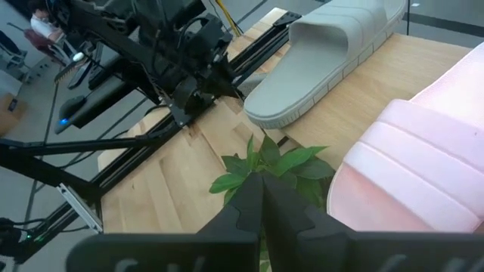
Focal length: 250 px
To center on the resting grey slide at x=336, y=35, the arm must translate right.
Along where the gripper points, the separation between its tips and the resting grey slide is 21.9 centimetres.
Only counting the approach direction, the plant is forward of the fingertip plane by 11.4 centimetres.
To line the gripper up with the plant, it needs to move 4.9 centimetres to the right.
